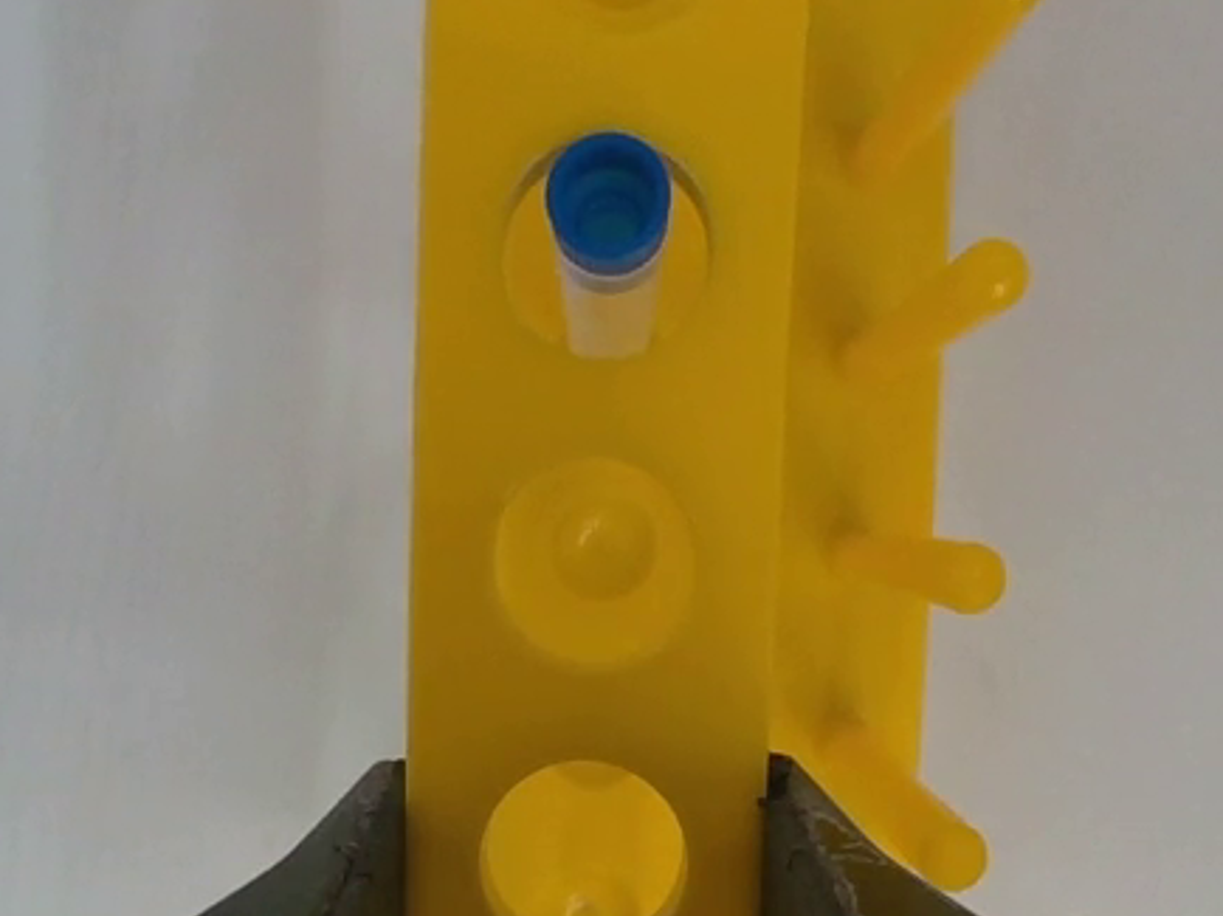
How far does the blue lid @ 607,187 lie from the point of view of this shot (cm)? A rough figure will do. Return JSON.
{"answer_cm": 11}

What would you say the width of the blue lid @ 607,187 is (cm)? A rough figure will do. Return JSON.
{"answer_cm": 1}

